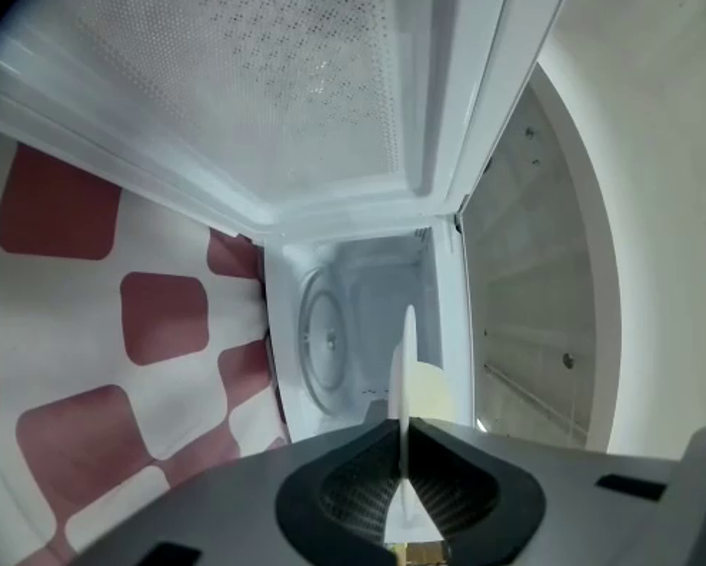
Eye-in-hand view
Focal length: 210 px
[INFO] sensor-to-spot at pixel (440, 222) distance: 0.2 m
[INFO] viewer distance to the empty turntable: 0.3 m
